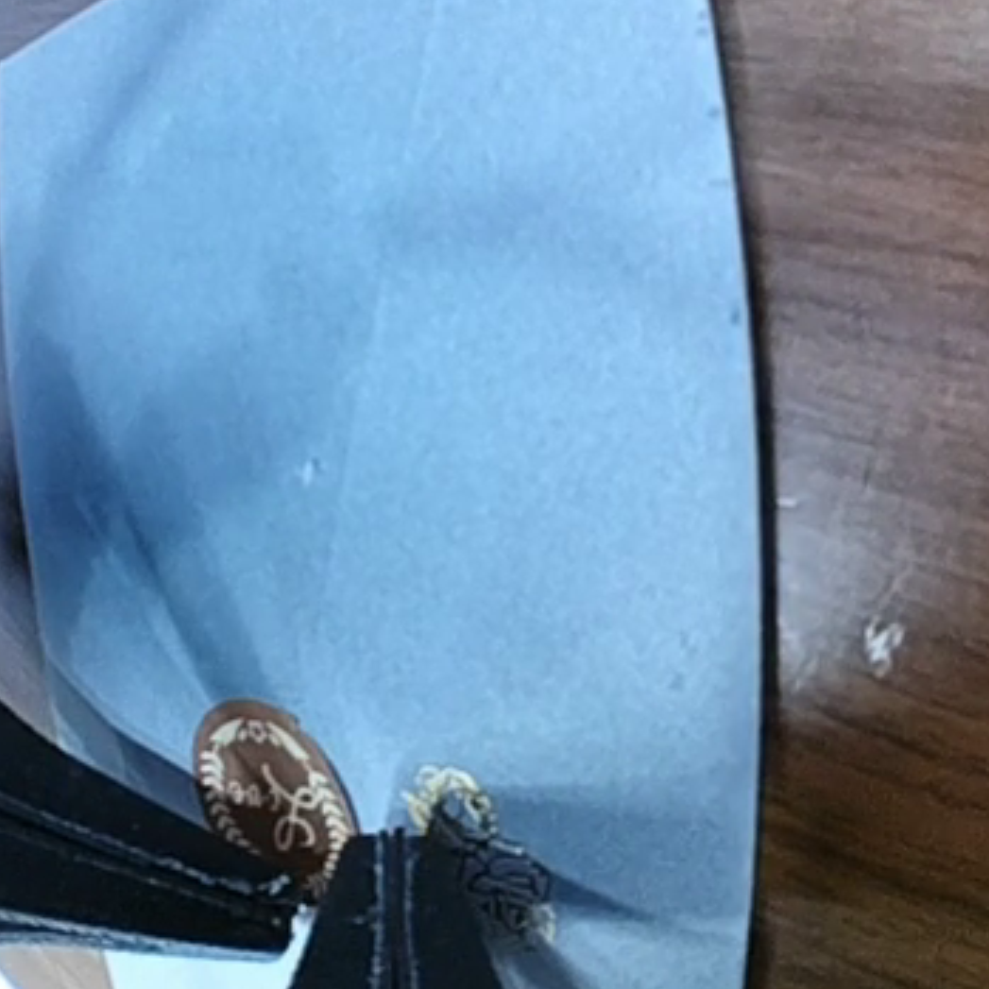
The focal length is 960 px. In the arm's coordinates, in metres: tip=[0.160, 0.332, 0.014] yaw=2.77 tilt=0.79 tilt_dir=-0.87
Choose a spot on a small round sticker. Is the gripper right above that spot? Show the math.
Small round sticker: pixel (270, 792)
Going straight down, the gripper lands at: (421, 864)
Gap right in the image ≈ -0.023 m
Gap up in the image ≈ 0.002 m
Image right, in the arm's axes = (cos(yaw), sin(yaw)) = (cos(2.77), sin(2.77)) = (-0.932, 0.363)
Image up, in the arm's axes = (-sin(yaw), cos(yaw)) = (-0.363, -0.932)
Move = gap right · image right + gap up · image up = -0.023 · (-0.932, 0.363) + 0.002 · (-0.363, -0.932) = (0.021, -0.010) m
Target = tip + move = (0.160, 0.332) + (0.021, -0.010) = (0.181, 0.322) m
Distance to move = √(0.021² + (-0.010)²) = 0.023 m
Lined up (within 0.02 m)? 0.023 ≥ 0.02, so no
